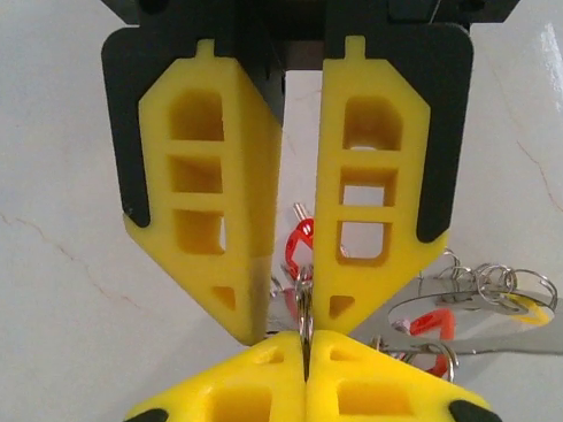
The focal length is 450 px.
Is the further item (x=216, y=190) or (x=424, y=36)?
(x=216, y=190)

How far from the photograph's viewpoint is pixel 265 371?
76mm

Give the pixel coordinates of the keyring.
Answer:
(302, 301)

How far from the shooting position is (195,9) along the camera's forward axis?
0.270 feet

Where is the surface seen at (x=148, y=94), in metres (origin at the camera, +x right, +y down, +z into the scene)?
(-0.025, -0.022, 0.086)

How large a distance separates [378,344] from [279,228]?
9.0 cm

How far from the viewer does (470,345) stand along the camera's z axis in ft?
0.810

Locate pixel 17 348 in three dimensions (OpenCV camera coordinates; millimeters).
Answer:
(-186, 97, 329)

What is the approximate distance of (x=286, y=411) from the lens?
64 millimetres

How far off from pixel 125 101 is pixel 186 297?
0.225 m

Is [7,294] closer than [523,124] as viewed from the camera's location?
No

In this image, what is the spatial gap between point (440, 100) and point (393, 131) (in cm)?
1.1

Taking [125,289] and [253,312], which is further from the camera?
[125,289]

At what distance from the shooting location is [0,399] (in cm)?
32.8

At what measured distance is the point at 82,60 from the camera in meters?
0.342

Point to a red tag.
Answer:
(298,244)

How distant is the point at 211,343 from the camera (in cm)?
28.9

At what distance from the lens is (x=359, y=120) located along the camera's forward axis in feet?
0.287

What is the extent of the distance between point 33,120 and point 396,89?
0.345m
